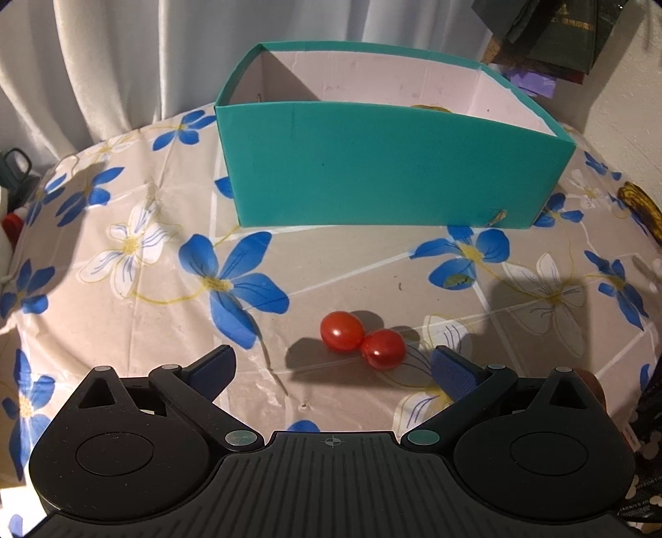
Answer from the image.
(1) Determine whether the counter at (124, 290) is located at a distance greater than 14 cm from the camera. Answer yes or no.
Solution: Yes.
(2) Nearer to camera: the point at (596, 280), or the point at (548, 350)?
Solution: The point at (548, 350).
(3) which of the teal box at (393, 166) and the point at (585, 168) does the camera see from farther away
Solution: The point at (585, 168).
(4) I'd like the distance from the camera to the glossy beige cloth at (352, 265).
Solution: 23.5 cm.
(5) Tell me how far it is between the glossy beige cloth at (352, 265) and the point at (548, 350).
Solution: 17.4 cm.
